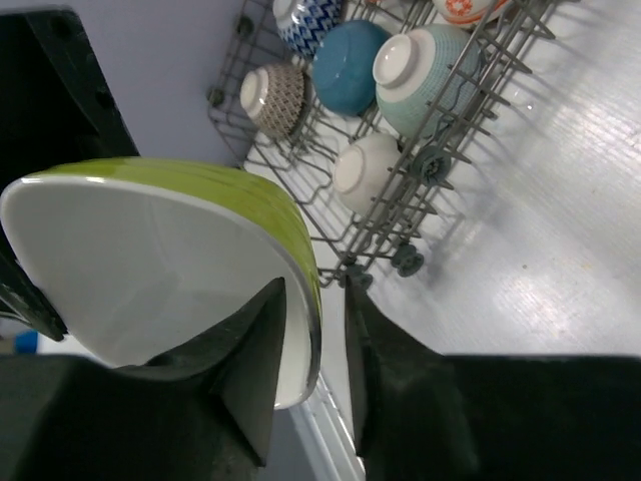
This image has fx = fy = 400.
Please determine whether the small white bowl at 366,172 is closer to the camera than the pale green ribbed bowl at 431,65.
no
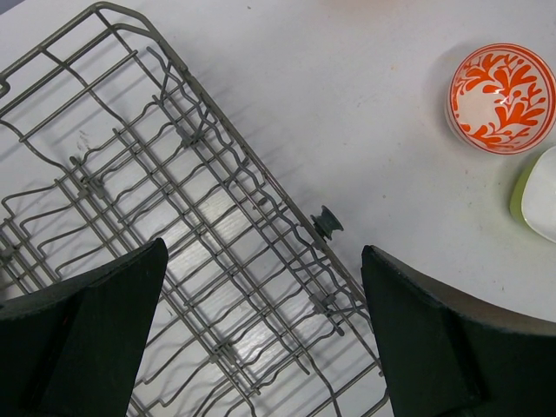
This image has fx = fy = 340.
Please determine whether the red-orange patterned bowl at 501,97 is closer to the camera than the small black roller at 327,223.
no
